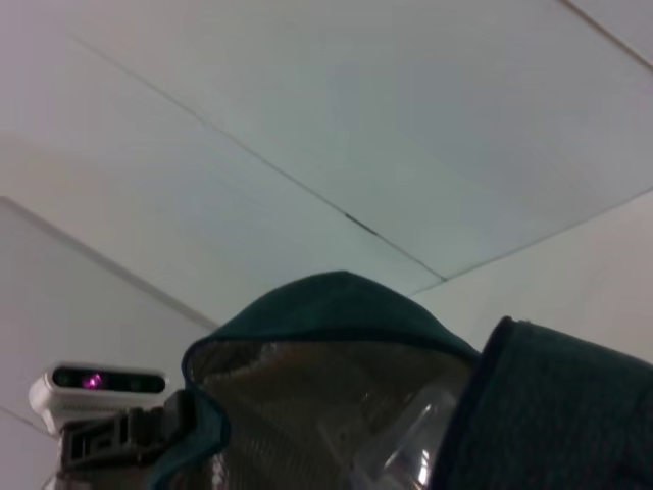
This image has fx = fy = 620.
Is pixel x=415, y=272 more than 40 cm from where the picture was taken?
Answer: yes
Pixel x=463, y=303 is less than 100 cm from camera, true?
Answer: yes
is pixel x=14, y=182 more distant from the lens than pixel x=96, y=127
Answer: yes
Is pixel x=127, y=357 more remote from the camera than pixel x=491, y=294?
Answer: yes
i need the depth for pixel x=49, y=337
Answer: 131.0 cm
